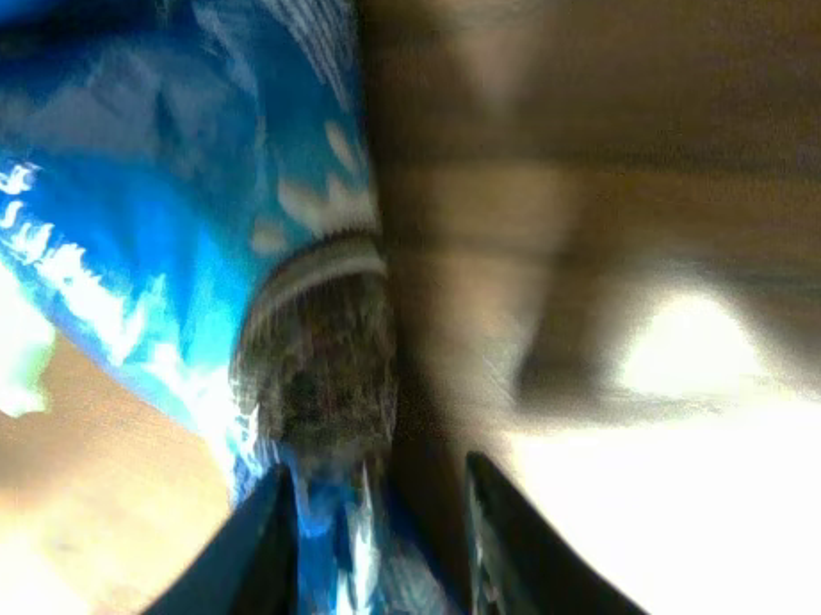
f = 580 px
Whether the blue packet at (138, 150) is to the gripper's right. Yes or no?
no

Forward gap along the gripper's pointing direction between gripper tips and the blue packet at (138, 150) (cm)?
1.5 cm

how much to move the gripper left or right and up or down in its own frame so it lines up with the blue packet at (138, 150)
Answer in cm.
left: 3.4 cm; up: 5.4 cm

